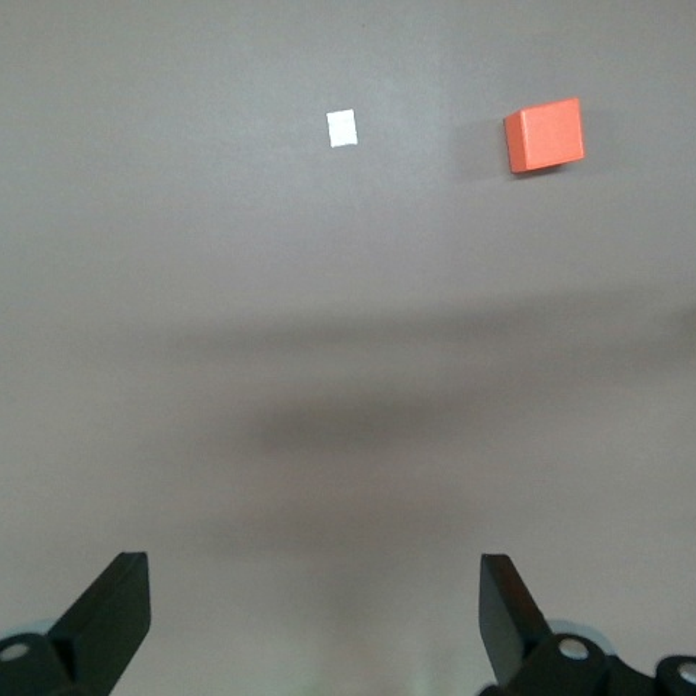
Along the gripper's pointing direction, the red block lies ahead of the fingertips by 12.6 inches.
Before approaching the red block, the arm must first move 6.7 inches right and 8.7 inches up.
